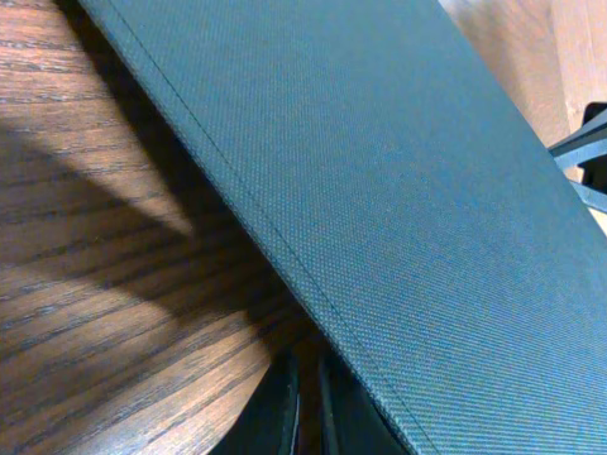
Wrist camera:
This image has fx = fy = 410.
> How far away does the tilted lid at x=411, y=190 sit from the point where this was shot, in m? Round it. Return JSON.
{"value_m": 0.13}
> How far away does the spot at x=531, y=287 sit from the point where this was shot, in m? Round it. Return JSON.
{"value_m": 0.14}
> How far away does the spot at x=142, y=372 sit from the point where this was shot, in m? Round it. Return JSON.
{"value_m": 0.10}
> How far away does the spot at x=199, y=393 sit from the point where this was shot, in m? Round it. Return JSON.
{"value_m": 0.11}
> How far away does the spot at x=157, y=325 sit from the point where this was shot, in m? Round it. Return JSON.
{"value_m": 0.11}
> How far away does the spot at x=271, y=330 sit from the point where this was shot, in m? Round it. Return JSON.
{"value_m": 0.13}
